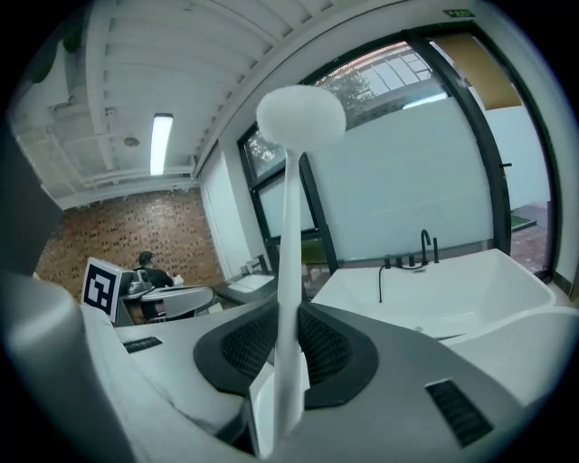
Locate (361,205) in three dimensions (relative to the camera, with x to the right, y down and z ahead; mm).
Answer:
(826, -274, 1401)

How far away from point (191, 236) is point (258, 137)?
2.67 metres

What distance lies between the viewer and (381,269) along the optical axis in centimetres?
118.7

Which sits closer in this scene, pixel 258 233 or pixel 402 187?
pixel 402 187

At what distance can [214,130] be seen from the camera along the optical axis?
192.6 centimetres

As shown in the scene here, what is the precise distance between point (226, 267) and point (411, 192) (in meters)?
3.60

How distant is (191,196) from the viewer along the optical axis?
3.07 meters

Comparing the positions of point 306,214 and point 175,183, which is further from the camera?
point 175,183

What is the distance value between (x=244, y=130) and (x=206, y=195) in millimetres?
1748

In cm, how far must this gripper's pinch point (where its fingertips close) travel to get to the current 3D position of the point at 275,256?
234.7

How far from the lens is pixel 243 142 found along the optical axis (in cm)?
226.1

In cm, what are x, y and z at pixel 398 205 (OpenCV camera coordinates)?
(113.5, -25.1, 116.0)

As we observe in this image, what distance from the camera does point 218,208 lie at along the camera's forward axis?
8.770ft

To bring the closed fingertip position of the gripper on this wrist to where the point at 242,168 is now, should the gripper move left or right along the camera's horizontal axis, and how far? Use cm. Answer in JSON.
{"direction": "left", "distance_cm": 81.9}

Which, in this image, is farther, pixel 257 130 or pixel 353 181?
pixel 257 130

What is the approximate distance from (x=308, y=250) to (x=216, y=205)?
2113mm

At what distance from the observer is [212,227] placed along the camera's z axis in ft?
10.31

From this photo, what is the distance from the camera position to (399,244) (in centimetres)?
121.2

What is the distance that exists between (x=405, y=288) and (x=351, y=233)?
830mm

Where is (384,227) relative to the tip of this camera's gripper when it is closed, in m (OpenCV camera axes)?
(1.046, -0.085, 1.183)

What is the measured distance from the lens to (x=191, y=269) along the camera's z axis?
2.79 metres

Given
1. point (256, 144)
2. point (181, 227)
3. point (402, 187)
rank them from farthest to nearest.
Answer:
point (181, 227) → point (256, 144) → point (402, 187)

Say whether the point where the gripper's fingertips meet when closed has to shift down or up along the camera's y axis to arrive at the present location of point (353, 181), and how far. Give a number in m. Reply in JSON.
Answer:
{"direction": "up", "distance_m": 0.601}

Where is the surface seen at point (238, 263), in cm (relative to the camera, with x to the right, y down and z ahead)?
(-96.1, 66.1, 260.2)

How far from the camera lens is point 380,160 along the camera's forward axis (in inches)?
46.07

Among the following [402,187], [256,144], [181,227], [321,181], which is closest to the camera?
[402,187]

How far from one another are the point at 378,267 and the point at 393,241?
1.048 ft
